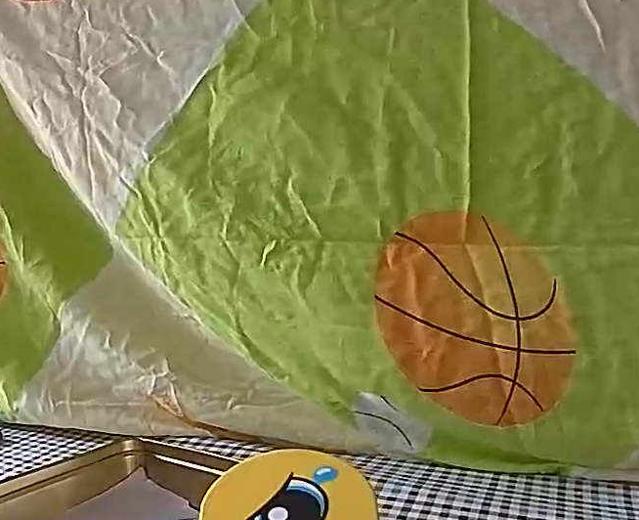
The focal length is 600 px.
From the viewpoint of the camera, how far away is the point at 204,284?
1.638 ft

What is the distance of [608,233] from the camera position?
1.336ft

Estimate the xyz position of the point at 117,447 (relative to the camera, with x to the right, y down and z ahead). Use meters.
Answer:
(-0.142, 0.127, 0.389)

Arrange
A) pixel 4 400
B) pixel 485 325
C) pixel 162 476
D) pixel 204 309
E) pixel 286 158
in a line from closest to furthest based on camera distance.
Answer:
1. pixel 162 476
2. pixel 485 325
3. pixel 286 158
4. pixel 204 309
5. pixel 4 400

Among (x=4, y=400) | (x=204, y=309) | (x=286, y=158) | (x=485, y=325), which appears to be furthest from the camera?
(x=4, y=400)

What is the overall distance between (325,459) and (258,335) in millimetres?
370

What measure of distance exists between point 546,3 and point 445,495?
386 millimetres

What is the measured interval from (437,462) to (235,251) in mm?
239

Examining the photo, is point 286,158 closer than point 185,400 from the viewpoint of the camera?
Yes

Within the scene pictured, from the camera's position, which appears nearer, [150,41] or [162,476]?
[162,476]

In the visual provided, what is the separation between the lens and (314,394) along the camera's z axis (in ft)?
1.608

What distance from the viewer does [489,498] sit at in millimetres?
407

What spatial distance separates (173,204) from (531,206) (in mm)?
283

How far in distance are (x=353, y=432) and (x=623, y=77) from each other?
0.365 meters

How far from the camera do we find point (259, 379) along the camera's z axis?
1.664 feet

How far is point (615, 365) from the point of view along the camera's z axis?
0.407 m

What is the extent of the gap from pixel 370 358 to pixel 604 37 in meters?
0.316

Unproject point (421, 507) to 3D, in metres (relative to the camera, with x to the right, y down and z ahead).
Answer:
(0.075, 0.172, 0.394)

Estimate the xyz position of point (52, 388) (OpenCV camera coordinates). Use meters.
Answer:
(-0.266, 0.119, 0.546)

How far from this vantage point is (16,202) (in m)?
0.549

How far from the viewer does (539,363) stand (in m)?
0.421

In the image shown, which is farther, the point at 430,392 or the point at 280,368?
the point at 280,368

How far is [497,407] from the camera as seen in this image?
431 millimetres
